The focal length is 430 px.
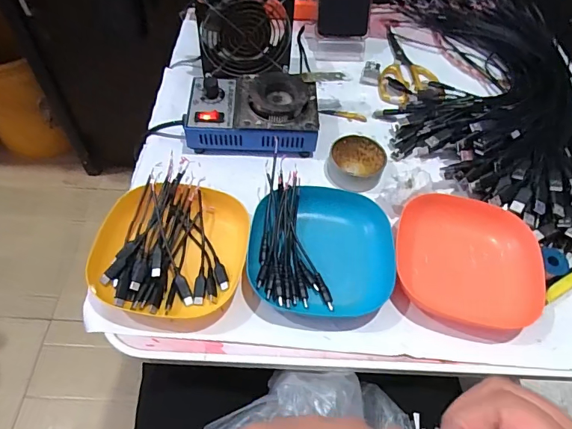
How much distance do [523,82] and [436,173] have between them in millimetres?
184

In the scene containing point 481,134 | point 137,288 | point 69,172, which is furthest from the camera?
point 69,172

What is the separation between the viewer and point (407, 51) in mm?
641

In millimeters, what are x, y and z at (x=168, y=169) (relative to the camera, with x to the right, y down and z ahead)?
(-122, -47, 452)

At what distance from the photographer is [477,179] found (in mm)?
470

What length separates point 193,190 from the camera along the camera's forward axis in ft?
1.466

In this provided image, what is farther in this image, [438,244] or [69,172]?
[69,172]

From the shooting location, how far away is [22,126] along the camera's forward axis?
3.531 feet

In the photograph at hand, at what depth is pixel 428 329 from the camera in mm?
396

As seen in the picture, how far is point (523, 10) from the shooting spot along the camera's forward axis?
0.667m

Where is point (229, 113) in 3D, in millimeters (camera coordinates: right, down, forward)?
(-65, -116, 496)

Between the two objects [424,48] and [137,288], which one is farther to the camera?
[424,48]

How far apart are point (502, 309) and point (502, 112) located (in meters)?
0.260

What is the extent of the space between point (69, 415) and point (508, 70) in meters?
0.973

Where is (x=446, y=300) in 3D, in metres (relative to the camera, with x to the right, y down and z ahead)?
(0.153, 0.083, 0.413)

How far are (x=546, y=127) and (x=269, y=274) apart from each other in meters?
0.378

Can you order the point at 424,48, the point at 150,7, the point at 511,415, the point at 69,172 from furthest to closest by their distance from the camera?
the point at 69,172, the point at 150,7, the point at 424,48, the point at 511,415

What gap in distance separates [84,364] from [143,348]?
596 mm

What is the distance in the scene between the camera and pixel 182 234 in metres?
0.438

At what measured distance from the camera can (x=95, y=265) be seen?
1.286 feet

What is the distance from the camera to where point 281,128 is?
19.21 inches

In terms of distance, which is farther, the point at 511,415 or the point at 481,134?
the point at 481,134

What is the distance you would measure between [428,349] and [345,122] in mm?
298
